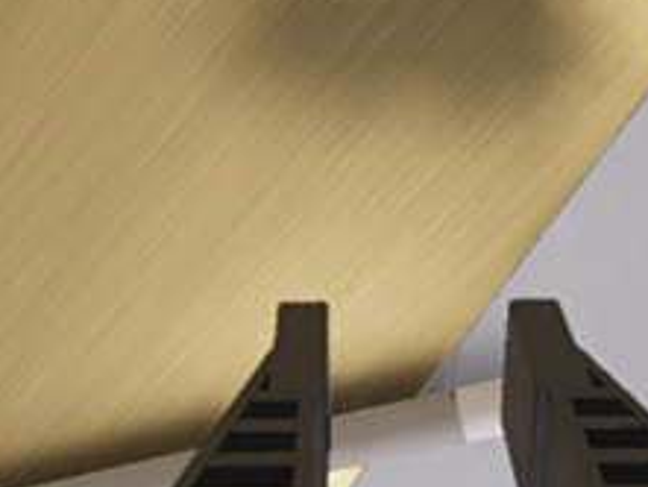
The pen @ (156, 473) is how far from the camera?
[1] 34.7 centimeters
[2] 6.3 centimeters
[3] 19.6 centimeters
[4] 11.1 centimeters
[3]
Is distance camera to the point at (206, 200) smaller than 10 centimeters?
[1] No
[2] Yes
[1]
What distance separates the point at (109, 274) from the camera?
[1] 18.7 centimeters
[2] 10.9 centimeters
[1]
